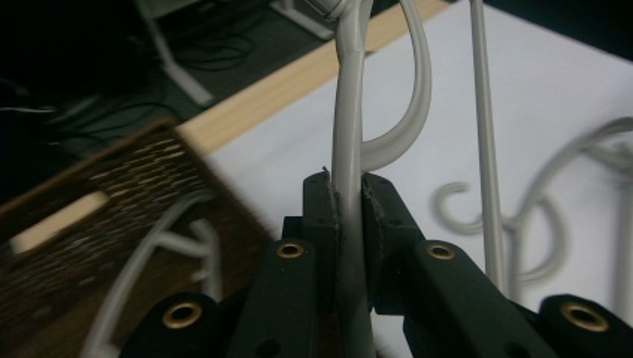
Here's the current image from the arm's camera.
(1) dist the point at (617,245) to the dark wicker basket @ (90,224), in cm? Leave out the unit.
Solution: 52.0
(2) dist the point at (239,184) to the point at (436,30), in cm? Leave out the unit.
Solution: 43.8
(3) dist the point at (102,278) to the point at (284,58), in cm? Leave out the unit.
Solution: 157.3
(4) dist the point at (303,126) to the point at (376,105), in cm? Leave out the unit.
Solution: 11.2
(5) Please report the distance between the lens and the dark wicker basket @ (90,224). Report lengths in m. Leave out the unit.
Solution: 0.297
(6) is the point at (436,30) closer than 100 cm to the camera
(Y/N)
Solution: Y
